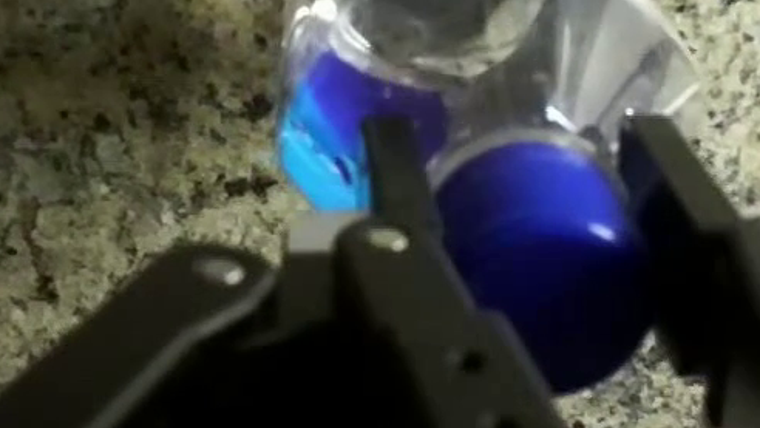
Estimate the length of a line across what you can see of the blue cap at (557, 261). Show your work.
Actual size ≈ 3.2 cm
Opposite edges: (493, 149), (617, 366)
Apparent size = sqrt((617 - 493)^2 + (366 - 149)^2) = 250 px
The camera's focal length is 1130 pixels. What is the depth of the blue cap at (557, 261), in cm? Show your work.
Depth = focal length * actual size / apparent size = 1130 * 3.2 / 250 = 14.5 cm
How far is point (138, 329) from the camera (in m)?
0.11
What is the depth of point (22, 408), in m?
0.10
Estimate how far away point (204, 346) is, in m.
0.11
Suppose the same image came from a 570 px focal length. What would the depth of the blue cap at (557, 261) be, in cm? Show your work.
Depth = focal length * actual size / apparent size = 570 * 3.2 / 250 = 7.3 cm
